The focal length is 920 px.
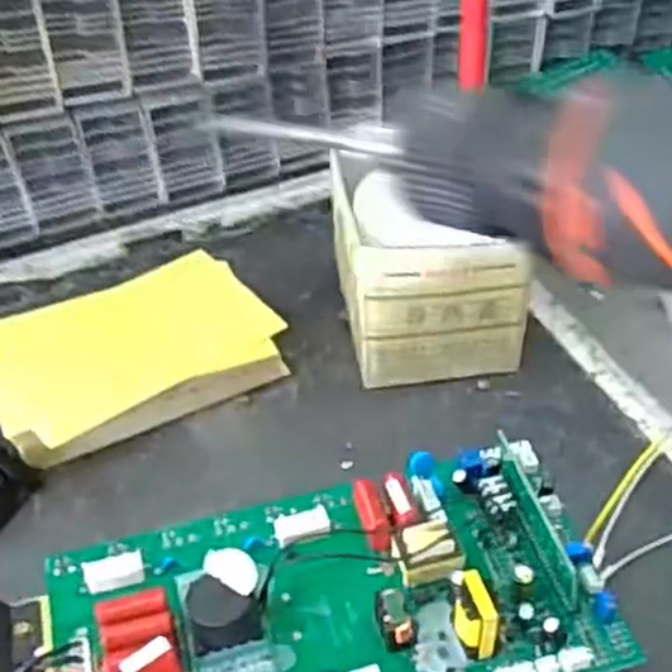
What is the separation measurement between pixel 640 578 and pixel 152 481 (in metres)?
0.29

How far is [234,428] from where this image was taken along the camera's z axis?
22.79 inches

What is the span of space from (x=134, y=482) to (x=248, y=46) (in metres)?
0.34

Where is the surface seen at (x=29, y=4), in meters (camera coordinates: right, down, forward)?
(-0.189, -0.202, 0.654)

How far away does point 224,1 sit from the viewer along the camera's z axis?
700 mm

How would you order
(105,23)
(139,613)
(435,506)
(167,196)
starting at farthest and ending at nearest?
(167,196)
(105,23)
(435,506)
(139,613)

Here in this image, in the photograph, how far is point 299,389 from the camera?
0.60 metres

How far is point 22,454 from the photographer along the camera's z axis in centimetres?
55.1

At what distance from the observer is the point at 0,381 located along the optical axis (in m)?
0.56

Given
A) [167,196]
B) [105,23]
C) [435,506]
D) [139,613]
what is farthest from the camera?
[167,196]

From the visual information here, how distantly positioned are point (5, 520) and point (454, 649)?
0.964 feet

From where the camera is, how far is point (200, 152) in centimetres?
75.3

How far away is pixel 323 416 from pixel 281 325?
0.07 metres

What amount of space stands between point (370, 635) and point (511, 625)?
5.8 centimetres

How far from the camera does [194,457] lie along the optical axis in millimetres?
562

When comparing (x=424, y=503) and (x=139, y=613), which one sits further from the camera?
(x=424, y=503)

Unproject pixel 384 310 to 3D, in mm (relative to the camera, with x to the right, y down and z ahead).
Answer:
(30, -13, 561)

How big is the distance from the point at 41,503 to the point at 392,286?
23.8cm

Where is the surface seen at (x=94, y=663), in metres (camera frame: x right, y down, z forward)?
(-0.091, 0.124, 0.344)

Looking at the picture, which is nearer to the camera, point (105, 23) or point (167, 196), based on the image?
point (105, 23)

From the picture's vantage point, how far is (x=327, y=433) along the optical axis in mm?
577

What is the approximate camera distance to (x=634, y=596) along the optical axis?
0.47 meters
